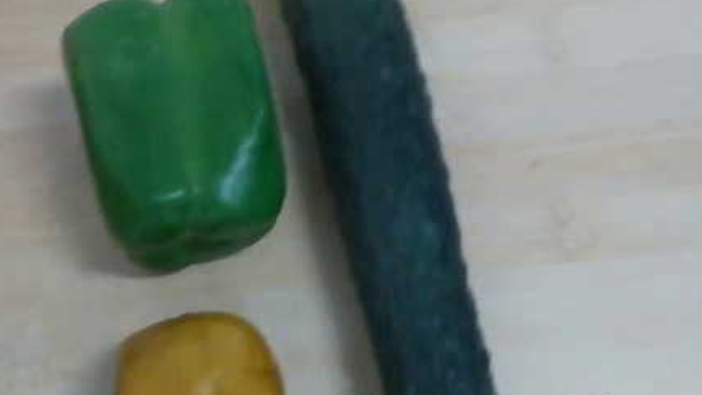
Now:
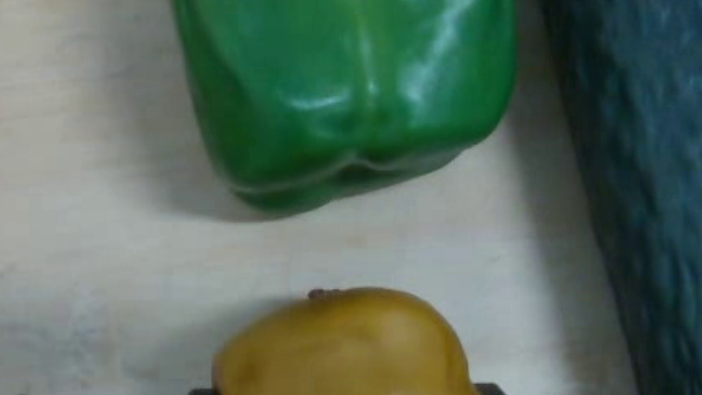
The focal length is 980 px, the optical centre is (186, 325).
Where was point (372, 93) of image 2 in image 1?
[197, 192]
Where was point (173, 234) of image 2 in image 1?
[93, 286]
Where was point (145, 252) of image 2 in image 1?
[75, 297]
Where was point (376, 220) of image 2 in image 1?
[224, 277]
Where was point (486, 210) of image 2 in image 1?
[293, 271]
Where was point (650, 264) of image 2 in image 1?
[375, 297]
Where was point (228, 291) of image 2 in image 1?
[128, 322]
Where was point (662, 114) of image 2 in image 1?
[378, 209]
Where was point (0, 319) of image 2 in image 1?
out of view
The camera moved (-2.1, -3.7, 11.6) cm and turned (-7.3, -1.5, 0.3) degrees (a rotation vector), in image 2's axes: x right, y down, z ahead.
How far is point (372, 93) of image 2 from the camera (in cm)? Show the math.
In image 1: (197, 192)
Lens distortion: small
Without the rotation = (197, 192) rotated by (7.3, 1.5, -0.3) degrees = (222, 62)
Disparity in x = 222 - 372 = -150 px
Pixels from centre = 222 - 186 = 36 px
Depth = (focal length * move right - pixels from centre * move ahead) / disparity = (980 * (-2.1) - 36 * 11.6) / (-150) = (-2058 - 417.6) / (-150) = -2475.6 / (-150) = 16.5 cm
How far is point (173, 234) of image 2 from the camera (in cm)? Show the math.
In image 1: (93, 286)
Lens distortion: small
Without the rotation = (93, 286) rotated by (7.3, 1.5, -0.3) degrees = (117, 160)
Disparity in y = 160 - 234 = -74 px
Pixels from centre = 160 - 325 = -165 px
Depth = (focal length * move down - pixels from centre * move ahead) / disparity = (980 * (-3.7) - (-165) * 11.6) / (-74) = (-3626 - (-1914)) / (-74) = -1712 / (-74) = 23.1 cm
